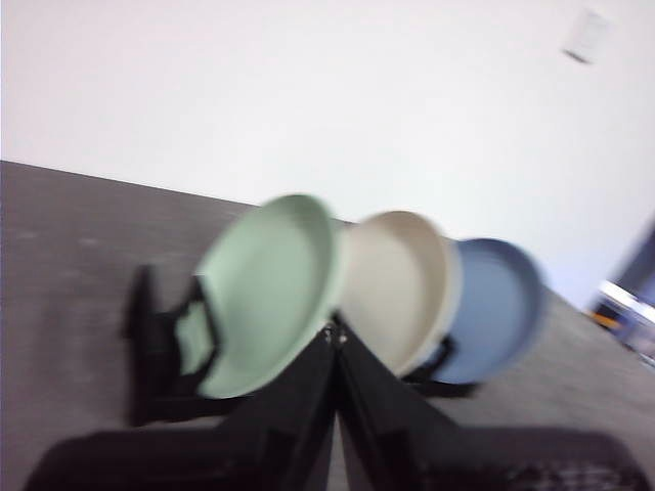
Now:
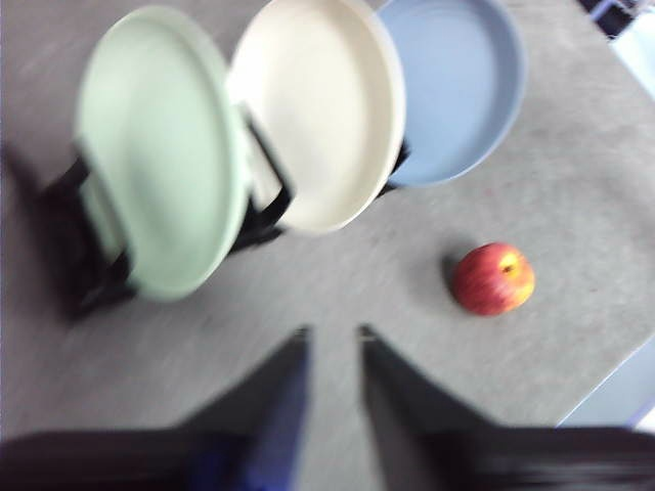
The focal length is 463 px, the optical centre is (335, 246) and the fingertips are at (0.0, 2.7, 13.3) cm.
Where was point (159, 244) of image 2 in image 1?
[235, 364]
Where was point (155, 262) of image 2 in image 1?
[227, 378]
